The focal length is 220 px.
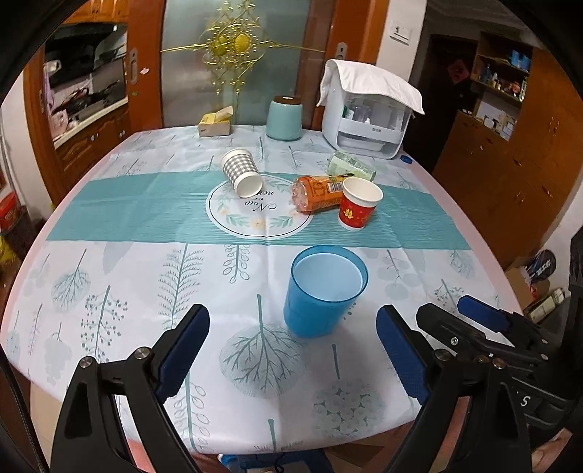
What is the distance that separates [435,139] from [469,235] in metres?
1.979

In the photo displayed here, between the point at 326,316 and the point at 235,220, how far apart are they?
0.772 ft

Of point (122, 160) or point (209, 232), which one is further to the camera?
point (122, 160)

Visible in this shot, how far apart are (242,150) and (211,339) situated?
0.346 metres

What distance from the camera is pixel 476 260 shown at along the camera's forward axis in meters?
0.389

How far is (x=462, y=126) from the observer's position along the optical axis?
1.420 meters

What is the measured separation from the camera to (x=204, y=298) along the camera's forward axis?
26.1cm

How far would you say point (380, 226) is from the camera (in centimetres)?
41.0

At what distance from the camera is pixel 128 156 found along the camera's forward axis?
0.498m

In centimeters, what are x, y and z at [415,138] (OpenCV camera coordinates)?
(132.4, -114.4, 188.6)

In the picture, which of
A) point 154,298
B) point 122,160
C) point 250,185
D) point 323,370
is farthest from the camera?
point 122,160

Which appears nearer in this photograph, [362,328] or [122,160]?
[362,328]

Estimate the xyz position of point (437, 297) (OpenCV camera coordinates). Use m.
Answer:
(0.244, 0.084, 0.307)

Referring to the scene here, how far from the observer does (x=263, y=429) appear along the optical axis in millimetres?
167

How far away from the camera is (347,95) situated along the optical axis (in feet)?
1.624

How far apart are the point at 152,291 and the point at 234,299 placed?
0.372 feet

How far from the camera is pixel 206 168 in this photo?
474 mm
